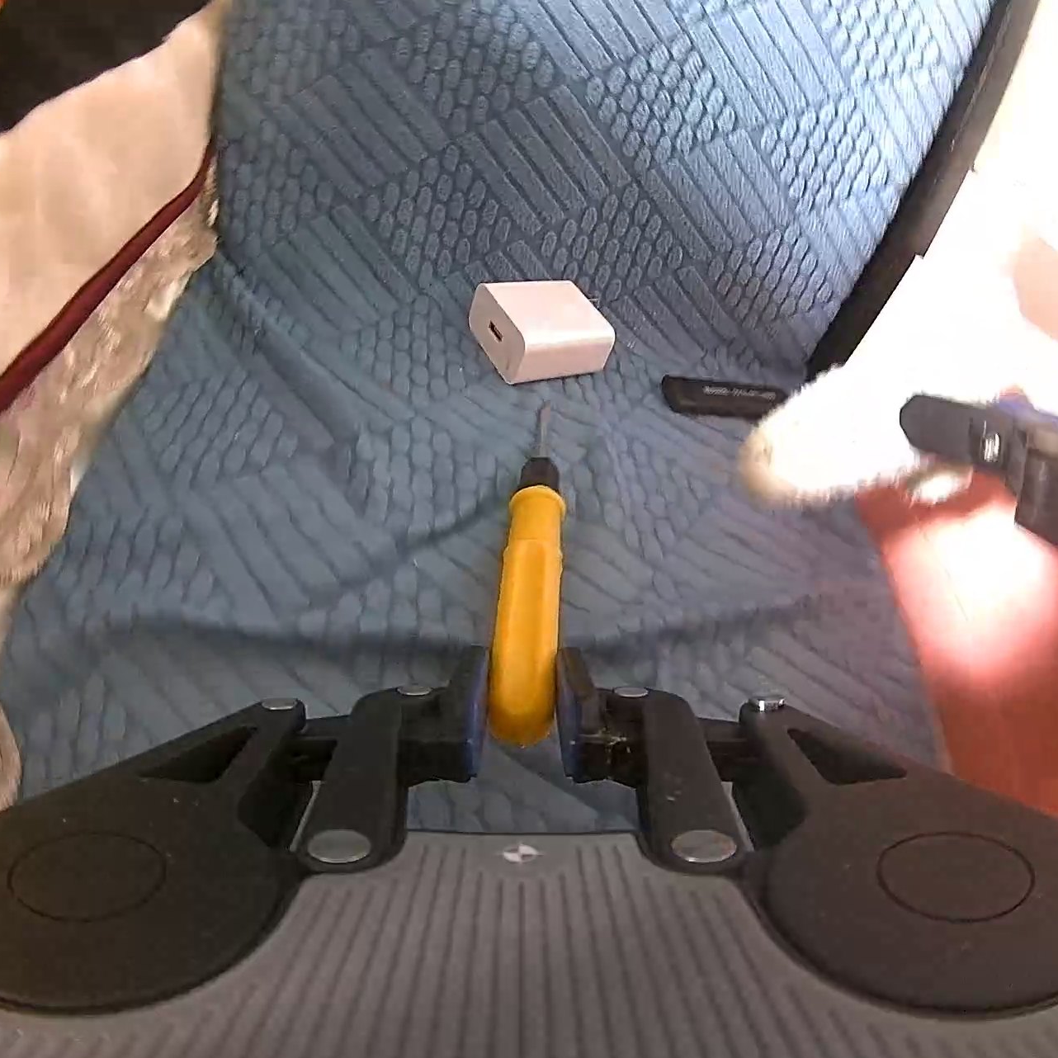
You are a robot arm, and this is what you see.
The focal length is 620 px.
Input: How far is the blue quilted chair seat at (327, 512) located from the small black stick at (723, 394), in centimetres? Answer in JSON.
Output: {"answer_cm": 21.0}
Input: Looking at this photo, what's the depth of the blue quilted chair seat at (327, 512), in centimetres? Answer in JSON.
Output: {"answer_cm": 21.3}
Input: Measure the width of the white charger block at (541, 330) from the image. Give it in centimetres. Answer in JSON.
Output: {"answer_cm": 6.5}
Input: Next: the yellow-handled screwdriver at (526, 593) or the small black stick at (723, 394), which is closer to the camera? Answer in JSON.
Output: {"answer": "yellow-handled screwdriver"}
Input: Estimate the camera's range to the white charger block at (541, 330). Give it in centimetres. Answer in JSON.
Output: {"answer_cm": 27.0}
